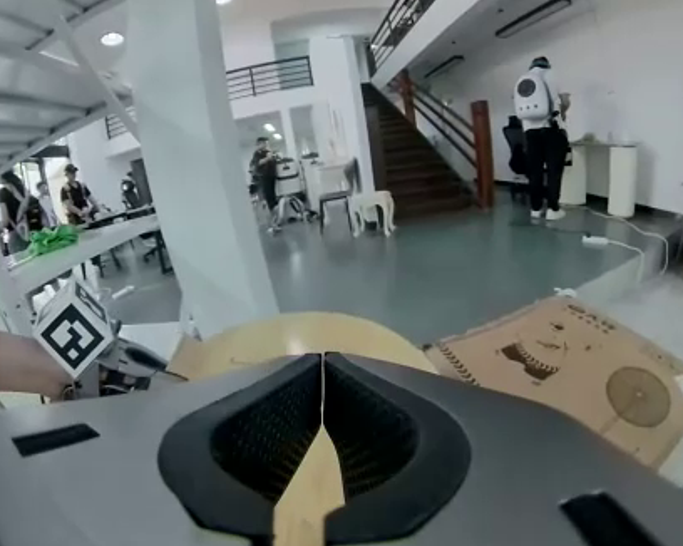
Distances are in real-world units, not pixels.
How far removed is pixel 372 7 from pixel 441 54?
2405 millimetres

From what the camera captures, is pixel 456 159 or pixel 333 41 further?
pixel 456 159

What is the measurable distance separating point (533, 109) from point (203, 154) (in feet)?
8.95

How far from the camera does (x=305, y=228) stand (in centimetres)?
330.0

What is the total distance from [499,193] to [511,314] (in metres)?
3.09

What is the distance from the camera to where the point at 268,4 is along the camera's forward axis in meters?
3.36

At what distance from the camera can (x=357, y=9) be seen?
3.86m

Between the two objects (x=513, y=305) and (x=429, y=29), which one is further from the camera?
(x=429, y=29)

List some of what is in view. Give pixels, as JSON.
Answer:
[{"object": "wooden strip", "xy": [295, 528]}]

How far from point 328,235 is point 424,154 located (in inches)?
81.91

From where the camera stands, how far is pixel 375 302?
156.1cm

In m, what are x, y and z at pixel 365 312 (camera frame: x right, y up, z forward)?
(0.142, -0.233, 1.497)

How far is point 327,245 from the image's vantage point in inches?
102.00

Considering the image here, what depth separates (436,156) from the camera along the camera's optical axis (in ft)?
11.53

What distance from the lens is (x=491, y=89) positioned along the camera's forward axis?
9.965ft

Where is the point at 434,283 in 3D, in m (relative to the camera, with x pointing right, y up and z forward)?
(0.604, -0.081, 1.622)

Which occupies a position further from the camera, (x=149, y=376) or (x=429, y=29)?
(x=429, y=29)

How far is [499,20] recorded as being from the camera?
2118mm
